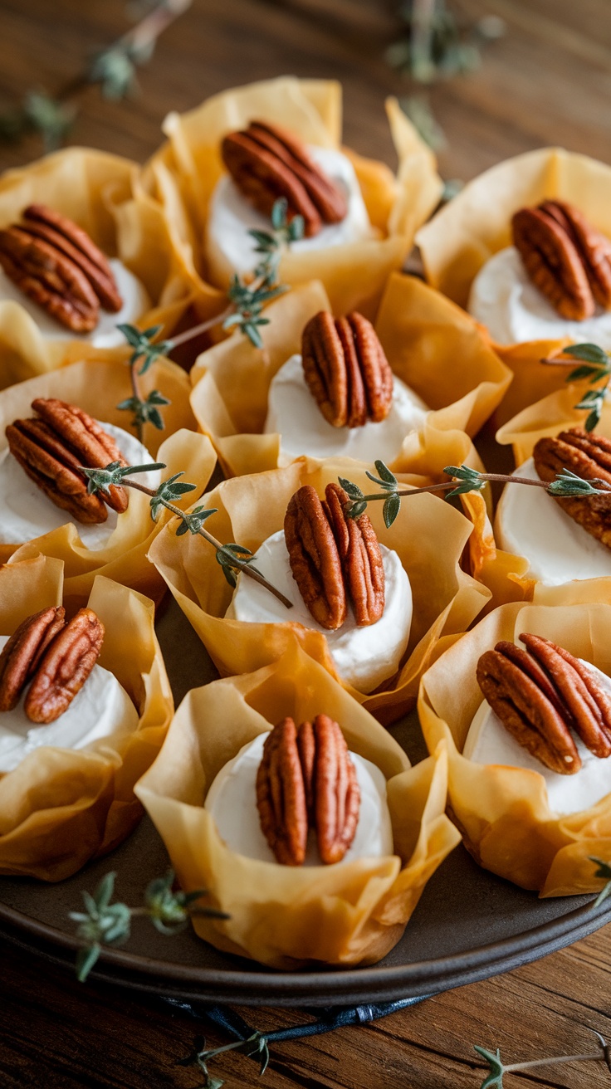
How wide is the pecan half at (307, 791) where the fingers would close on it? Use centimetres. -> 1.9 cm.
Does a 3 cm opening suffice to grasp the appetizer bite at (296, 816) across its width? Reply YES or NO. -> NO.
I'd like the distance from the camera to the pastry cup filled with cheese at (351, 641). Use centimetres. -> 33.3 cm.
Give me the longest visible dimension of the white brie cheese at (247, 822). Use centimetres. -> 3.5 cm.
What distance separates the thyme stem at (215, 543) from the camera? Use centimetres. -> 33.3 cm.
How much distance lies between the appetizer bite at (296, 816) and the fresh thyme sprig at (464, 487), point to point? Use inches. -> 3.1 in.
